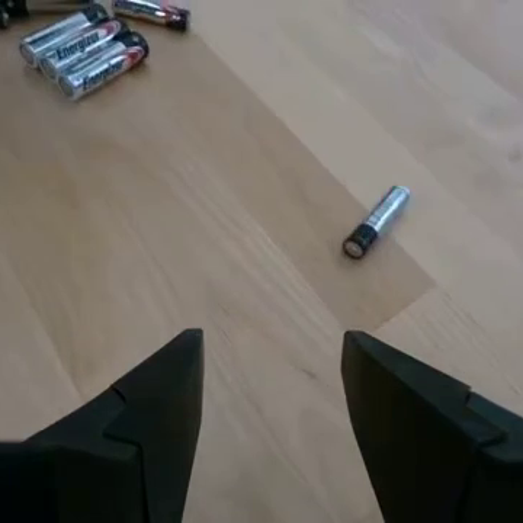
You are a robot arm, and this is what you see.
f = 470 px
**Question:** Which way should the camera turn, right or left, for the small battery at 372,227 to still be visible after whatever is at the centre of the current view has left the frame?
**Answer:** right

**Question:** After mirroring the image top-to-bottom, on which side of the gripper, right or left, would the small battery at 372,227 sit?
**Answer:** right

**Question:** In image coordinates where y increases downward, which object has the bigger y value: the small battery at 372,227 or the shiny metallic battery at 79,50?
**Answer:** the small battery

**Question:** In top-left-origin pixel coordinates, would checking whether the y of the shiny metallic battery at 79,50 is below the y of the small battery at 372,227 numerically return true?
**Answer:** yes

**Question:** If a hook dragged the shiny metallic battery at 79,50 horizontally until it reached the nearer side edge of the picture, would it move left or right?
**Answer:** left

